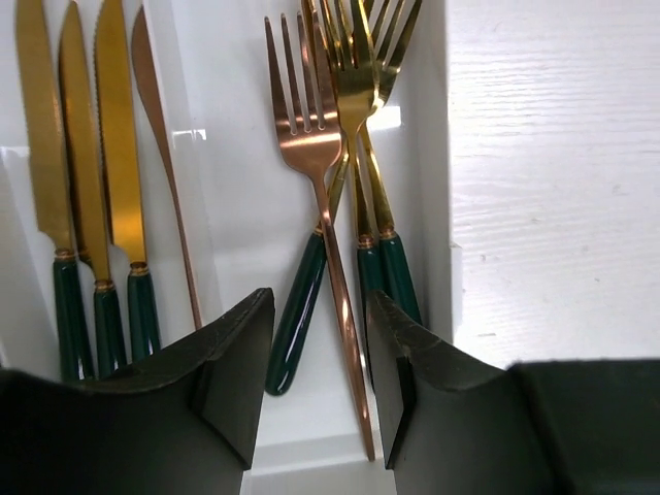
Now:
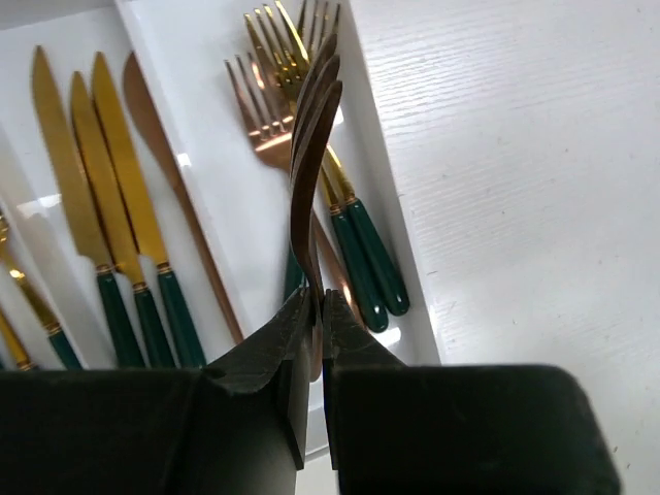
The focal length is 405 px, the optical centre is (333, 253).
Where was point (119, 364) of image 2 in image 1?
[61, 371]
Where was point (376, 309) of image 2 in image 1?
hidden
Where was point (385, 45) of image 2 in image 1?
[477, 42]
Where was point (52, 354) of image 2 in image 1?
out of view
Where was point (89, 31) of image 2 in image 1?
out of view
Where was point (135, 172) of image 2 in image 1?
[124, 143]
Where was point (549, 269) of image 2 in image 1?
hidden
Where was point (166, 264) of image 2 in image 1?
[142, 264]
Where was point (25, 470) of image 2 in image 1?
on the gripper
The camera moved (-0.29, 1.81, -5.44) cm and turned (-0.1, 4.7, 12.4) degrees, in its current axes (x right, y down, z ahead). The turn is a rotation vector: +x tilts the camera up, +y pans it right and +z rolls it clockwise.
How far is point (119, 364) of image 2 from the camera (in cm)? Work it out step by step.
Match in image 1: (61, 371)
Lens distortion: small
Without the rotation = (61, 371) rotated by (0.1, -4.7, -12.4) degrees = (45, 440)
Parallax in y = 440 − 364 = 76 px
Pixels from centre = 440 − 253 = 187 px
Depth = (focal length × move down − pixels from centre × move ahead) / parallax = (405 × 1.81 − 187 × (-5.44)) / 76 = (733.05 − (-1017.28)) / 76 = 1750.33 / 76 = 23.0 cm
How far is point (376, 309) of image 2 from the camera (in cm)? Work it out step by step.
Match in image 1: hidden, so can't triangulate
Depth ≈ 25.4 cm
